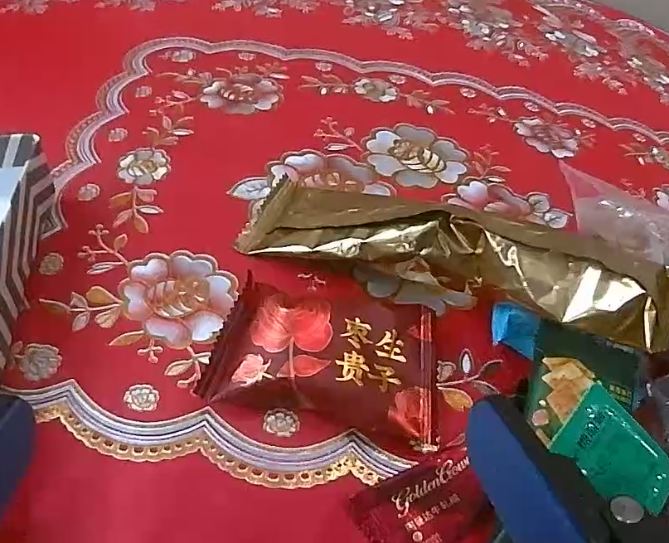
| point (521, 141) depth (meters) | 0.30 |
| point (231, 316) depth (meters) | 0.18 |
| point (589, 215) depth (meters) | 0.19 |
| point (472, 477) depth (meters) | 0.16 |
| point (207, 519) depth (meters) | 0.15 |
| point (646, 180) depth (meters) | 0.30 |
